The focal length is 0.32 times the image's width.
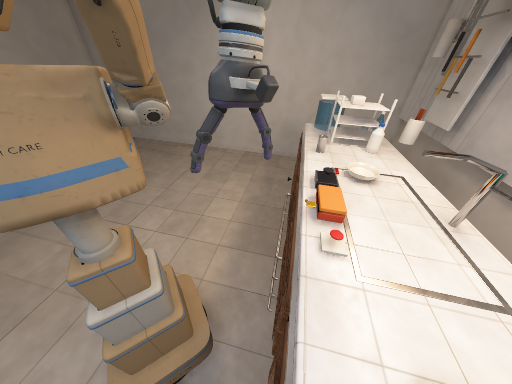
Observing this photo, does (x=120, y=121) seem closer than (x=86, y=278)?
Yes

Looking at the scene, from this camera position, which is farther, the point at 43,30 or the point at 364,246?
the point at 43,30

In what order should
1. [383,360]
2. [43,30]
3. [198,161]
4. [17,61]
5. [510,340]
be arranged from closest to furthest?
[198,161]
[383,360]
[510,340]
[17,61]
[43,30]

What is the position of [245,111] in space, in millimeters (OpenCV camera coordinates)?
(-184, -1408, 3183)

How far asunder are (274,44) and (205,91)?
1.317 meters

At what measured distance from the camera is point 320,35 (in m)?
2.408

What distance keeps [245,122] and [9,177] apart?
10.476ft

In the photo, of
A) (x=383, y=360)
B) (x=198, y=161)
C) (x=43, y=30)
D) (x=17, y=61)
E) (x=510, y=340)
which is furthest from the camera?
(x=43, y=30)

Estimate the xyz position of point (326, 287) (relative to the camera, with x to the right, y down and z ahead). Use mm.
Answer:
(222, 300, 572)

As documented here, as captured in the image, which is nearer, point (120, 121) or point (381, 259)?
point (120, 121)

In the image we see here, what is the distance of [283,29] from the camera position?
2457mm

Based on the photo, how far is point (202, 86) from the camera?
10.196 feet

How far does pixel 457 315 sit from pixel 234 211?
1.862 m

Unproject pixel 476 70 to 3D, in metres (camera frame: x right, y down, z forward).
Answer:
(1.776, -0.978, 1.465)

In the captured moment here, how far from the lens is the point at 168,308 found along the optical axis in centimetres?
83.8

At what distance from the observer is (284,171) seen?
2999 millimetres

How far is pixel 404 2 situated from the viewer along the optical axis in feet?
6.856

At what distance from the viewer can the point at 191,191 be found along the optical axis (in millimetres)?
2478

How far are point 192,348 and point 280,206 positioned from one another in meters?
1.593

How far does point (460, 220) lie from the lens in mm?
777

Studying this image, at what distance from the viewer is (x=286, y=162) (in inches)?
128.52

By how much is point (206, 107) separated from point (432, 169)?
3.381 m

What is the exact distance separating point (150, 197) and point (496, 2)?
3669 millimetres
